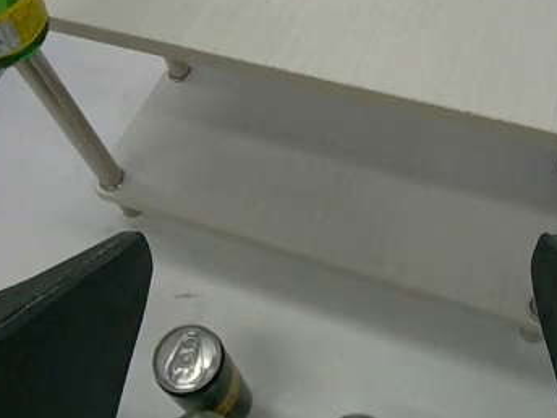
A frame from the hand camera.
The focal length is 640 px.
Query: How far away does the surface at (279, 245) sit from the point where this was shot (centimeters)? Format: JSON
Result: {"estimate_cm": 64.3}
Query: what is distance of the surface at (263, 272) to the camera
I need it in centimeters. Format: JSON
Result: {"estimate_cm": 70.0}
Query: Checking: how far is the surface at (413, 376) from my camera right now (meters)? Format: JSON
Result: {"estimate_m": 0.622}
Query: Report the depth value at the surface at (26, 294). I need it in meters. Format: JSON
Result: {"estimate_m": 0.108}
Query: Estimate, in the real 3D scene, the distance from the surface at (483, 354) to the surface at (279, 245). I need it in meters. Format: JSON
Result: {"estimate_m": 0.227}
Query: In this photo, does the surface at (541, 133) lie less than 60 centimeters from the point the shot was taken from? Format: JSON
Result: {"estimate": true}
